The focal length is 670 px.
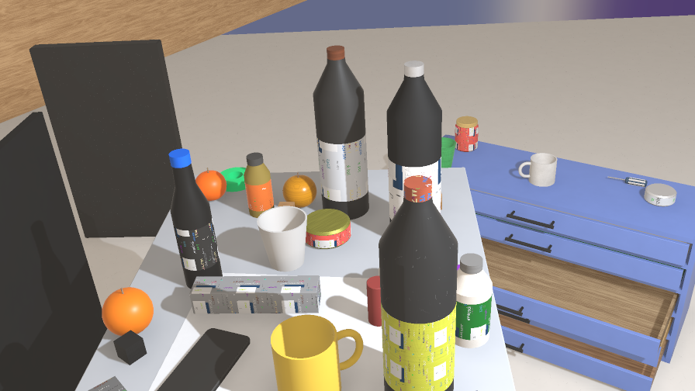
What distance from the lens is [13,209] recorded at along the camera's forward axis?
127.3 centimetres

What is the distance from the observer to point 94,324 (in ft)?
5.254

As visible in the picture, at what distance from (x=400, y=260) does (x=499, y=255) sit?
62.90 inches

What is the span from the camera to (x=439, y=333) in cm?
76.5

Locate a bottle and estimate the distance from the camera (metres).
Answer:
(418, 294), 0.730 metres

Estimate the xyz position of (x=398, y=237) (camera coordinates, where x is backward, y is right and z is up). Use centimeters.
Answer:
(-72.1, 5.4, -4.5)

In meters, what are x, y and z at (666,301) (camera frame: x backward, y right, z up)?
(-1.999, 0.946, -0.314)

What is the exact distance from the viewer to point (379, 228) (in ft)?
3.973

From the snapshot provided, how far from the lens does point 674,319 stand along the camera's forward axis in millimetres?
2061

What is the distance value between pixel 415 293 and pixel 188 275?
47.3 centimetres

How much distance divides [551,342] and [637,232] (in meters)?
0.457

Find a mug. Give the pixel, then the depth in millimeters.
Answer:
(309, 344), 895 millimeters

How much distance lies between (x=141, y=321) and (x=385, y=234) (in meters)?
0.431

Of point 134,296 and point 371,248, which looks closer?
point 134,296

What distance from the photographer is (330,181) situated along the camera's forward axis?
120.9cm

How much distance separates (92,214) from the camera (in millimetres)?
2777

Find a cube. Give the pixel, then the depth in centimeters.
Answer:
[129,347], 93.3 centimeters

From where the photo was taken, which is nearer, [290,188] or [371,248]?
[371,248]

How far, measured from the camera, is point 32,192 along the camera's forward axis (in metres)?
1.344

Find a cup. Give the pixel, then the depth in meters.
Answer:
(284,243), 1.074 meters
